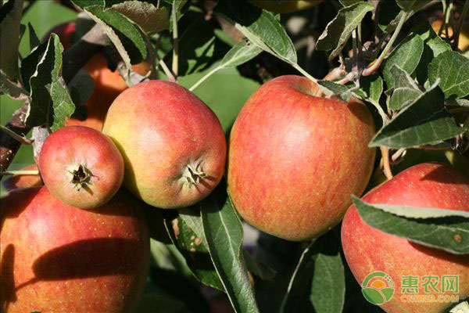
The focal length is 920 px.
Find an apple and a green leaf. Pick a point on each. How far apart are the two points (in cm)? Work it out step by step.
Apple: at (298, 158), depth ≈ 44.8 cm
Green leaf: at (49, 90), depth ≈ 46.1 cm
Difference in the image plane ≈ 12.9 cm
Depth difference = 46.1 − 44.8 = 1.3 cm
Distance = √(difference in the image plane² + depth difference²) = √(12.9² + 1.3²) = 13.0 cm
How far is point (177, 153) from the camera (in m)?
0.447
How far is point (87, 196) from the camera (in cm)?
43.7
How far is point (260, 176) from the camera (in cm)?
45.8
